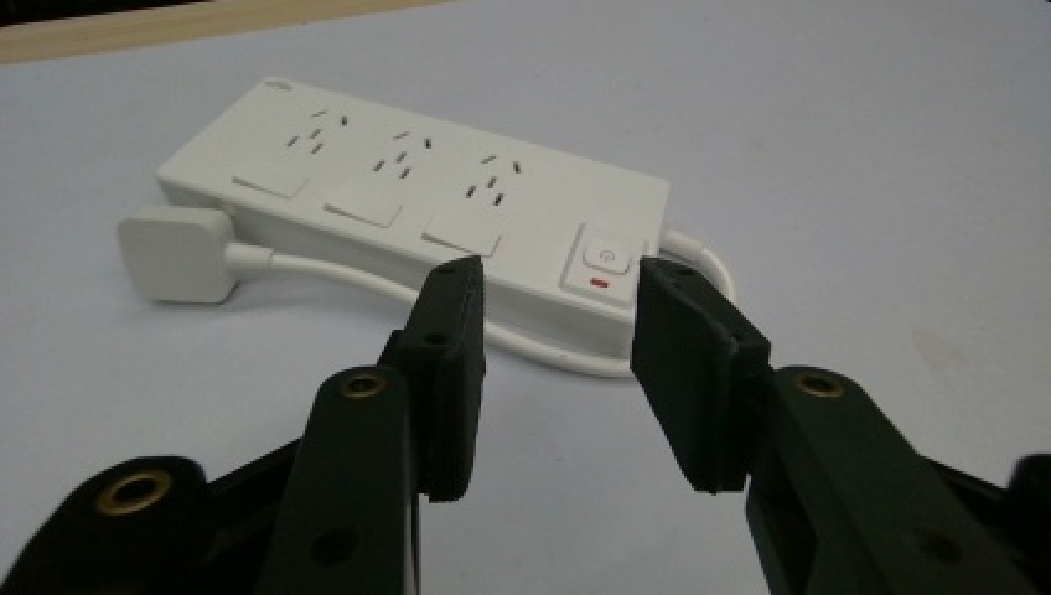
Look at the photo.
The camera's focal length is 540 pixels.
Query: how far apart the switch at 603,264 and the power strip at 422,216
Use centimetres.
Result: About 7.6 cm.
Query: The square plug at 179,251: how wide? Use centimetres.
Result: 3.7 cm or so.
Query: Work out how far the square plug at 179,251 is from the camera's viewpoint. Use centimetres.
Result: That's 20.1 cm.
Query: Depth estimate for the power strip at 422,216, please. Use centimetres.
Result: 22.2 cm from the camera.
